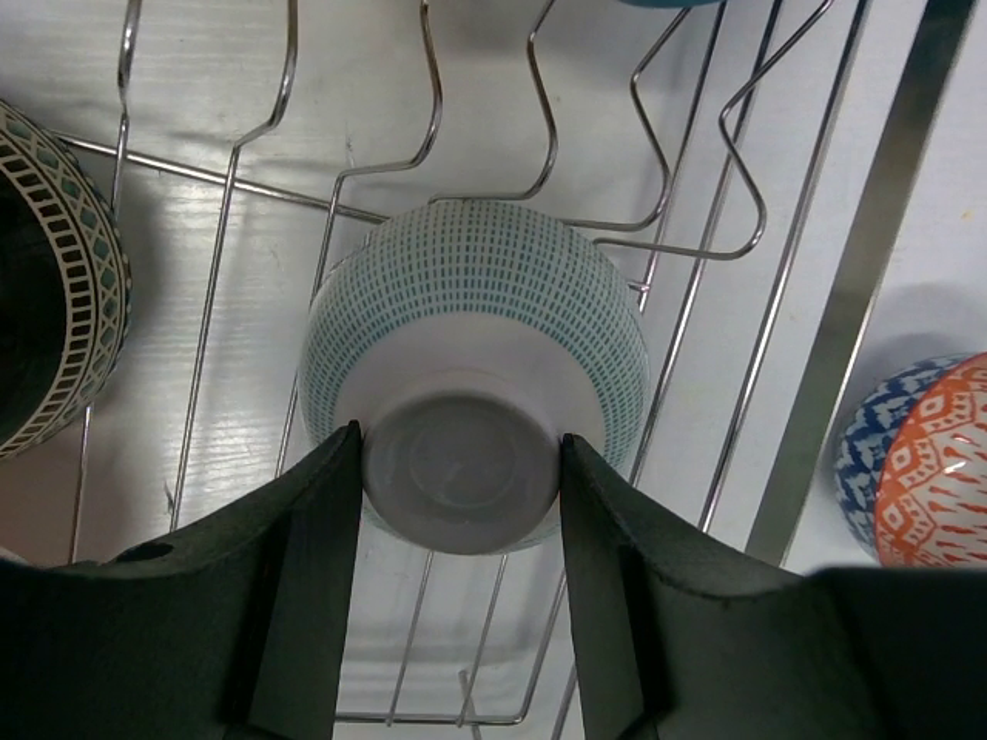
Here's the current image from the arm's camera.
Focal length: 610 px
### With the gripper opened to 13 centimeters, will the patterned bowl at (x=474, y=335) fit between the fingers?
yes

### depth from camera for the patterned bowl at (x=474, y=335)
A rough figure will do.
14 centimeters

